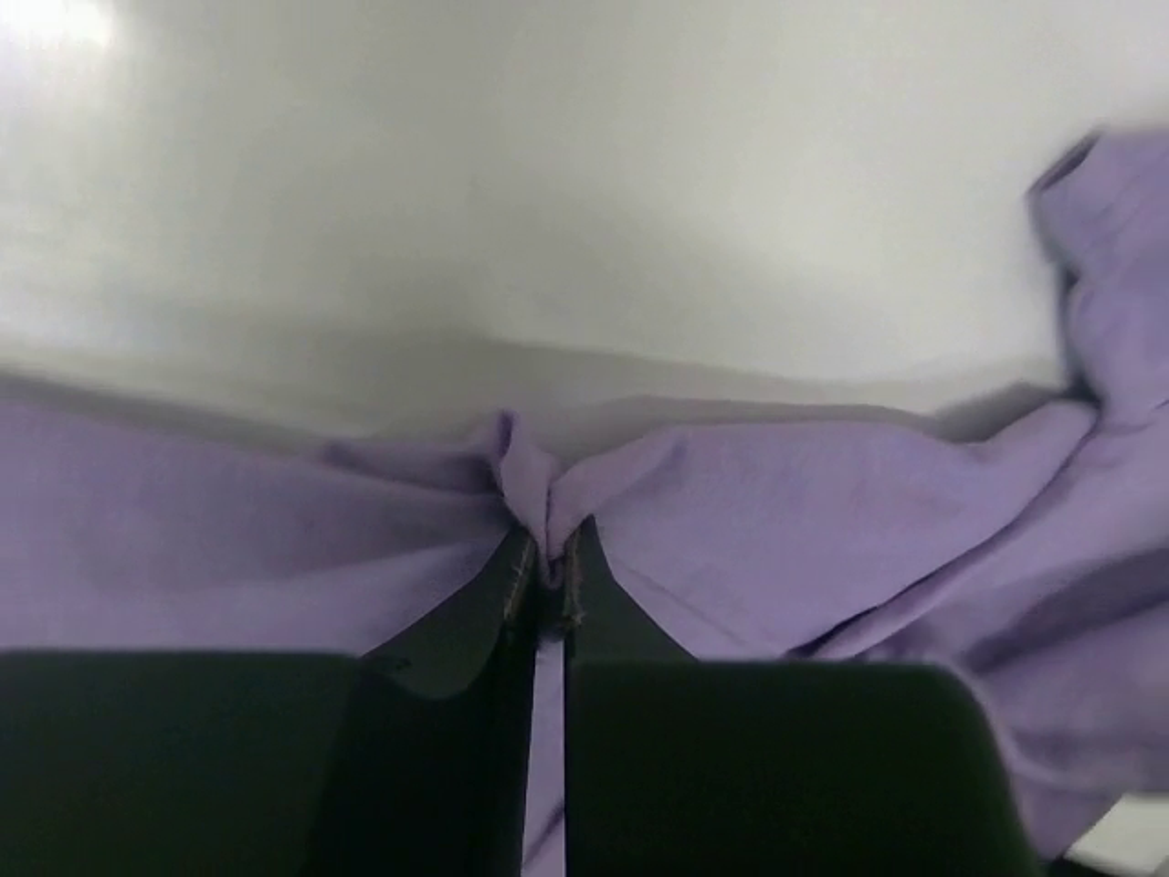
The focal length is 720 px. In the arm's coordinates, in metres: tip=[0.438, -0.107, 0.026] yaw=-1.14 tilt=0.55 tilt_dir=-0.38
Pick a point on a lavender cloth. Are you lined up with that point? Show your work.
Lavender cloth: at (1005, 558)
Where the gripper would land: (547, 513)
Offset right in the picture ≈ 0.141 m
Offset up in the picture ≈ -0.046 m
Picture right, in the arm's axes = (cos(yaw), sin(yaw)) = (cos(-1.14), sin(-1.14)) = (0.418, -0.909)
Picture up, in the arm's axes = (-sin(yaw), cos(yaw)) = (0.909, 0.418)
Move = offset right · picture right + offset up · picture up = 0.141 · (0.418, -0.909) + (-0.046) · (0.909, 0.418) = (0.017, -0.147) m
Target = tip + move = (0.438, -0.107) + (0.017, -0.147) = (0.455, -0.254) m
Distance to move = √(0.017² + (-0.147)²) = 0.148 m
Lined up (within 0.02 m)? 0.148 ≥ 0.02, so no
